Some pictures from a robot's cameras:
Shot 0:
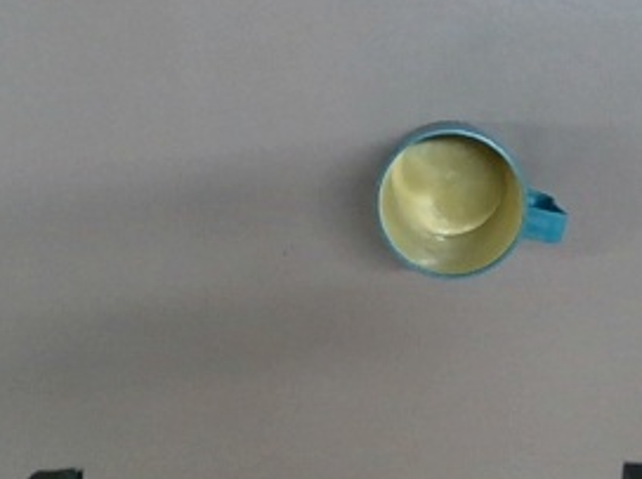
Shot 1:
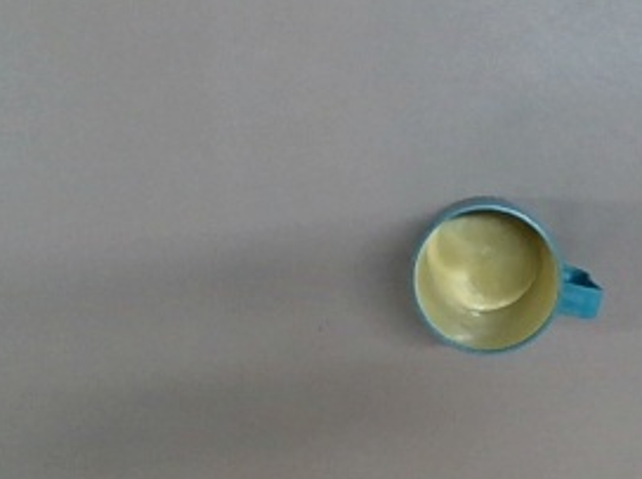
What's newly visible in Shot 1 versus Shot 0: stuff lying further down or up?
up
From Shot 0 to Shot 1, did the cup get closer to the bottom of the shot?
yes
